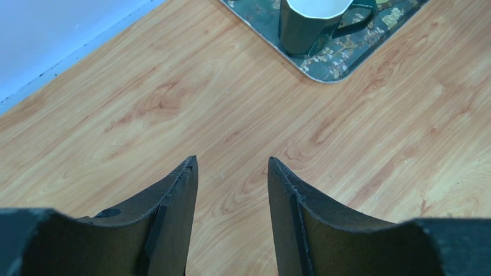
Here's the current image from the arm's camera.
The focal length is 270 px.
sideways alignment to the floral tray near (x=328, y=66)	Right 0.143 m.
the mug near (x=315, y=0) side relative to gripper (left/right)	Right.
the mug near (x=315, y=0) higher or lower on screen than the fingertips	Higher.
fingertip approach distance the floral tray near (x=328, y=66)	0.249 m.
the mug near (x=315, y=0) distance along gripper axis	0.227 m.
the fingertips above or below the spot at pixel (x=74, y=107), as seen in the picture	Below.
